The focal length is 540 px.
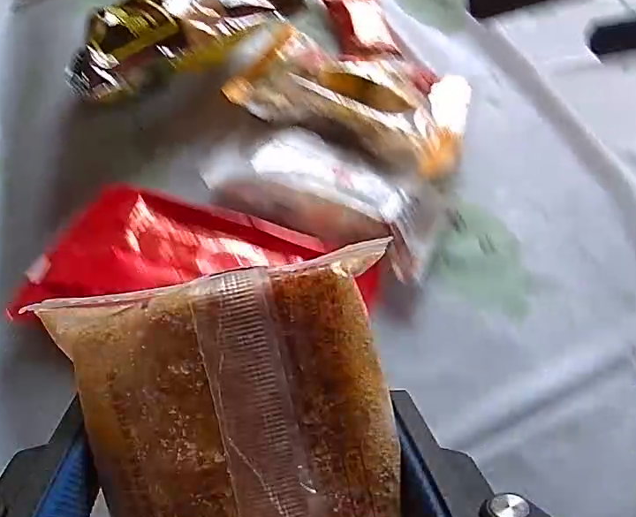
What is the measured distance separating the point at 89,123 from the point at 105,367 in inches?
6.94

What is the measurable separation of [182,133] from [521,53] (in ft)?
0.686

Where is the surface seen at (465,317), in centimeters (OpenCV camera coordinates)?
(5.4, 2.1, 19.2)

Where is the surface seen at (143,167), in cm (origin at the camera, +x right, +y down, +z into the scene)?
(-7.2, -3.8, 21.6)

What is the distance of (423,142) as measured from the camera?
21.8 centimetres

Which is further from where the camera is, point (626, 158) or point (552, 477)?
point (626, 158)

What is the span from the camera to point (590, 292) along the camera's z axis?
204mm

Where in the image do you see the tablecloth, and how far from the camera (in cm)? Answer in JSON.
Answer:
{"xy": [562, 255], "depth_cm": 21.4}

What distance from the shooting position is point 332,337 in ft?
0.314

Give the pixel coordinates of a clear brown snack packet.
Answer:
(244, 449)

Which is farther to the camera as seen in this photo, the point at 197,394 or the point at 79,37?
the point at 79,37

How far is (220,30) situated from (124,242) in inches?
4.46

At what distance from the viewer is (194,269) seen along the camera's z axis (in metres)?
0.173

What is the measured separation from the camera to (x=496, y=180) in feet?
0.769

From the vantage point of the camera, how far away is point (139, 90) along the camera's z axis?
0.727 ft

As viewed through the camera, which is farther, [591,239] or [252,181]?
[591,239]

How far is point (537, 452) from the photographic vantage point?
6.43 inches

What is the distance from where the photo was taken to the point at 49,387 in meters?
0.160

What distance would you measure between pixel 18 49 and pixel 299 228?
0.687 feet
